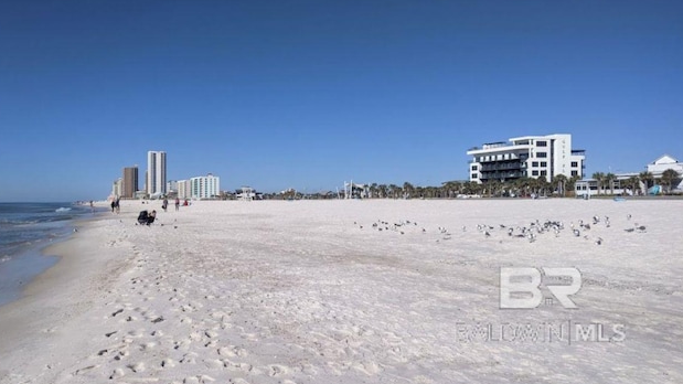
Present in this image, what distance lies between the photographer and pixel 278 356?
4.96m

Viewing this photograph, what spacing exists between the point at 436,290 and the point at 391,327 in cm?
262

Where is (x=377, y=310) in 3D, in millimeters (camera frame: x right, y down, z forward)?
(619, 2028, 7017)

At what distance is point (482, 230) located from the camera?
58.1 ft

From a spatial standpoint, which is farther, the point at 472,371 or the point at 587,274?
the point at 587,274

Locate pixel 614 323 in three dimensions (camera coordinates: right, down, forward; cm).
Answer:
(422, 205, 641)

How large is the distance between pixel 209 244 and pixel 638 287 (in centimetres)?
1415

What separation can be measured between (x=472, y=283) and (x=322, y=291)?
3423mm

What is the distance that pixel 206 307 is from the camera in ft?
23.2

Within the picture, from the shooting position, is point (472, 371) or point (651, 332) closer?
point (472, 371)

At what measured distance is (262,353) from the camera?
5048 millimetres

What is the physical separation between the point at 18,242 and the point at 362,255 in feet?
61.8

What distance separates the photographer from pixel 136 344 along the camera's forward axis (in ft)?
17.3

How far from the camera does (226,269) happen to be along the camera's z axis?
35.3 ft

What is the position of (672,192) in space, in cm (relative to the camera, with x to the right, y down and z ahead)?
(5424, 14, 6812)

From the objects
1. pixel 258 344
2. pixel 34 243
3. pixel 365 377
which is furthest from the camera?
pixel 34 243

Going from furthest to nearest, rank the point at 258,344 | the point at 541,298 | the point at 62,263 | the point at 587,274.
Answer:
the point at 62,263, the point at 587,274, the point at 541,298, the point at 258,344

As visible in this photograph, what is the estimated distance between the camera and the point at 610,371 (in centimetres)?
472

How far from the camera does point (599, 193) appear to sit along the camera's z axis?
78.0 meters

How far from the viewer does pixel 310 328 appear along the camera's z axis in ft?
19.9

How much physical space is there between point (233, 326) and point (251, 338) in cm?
59

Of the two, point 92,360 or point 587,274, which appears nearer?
point 92,360

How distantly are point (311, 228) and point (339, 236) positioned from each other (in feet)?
15.6
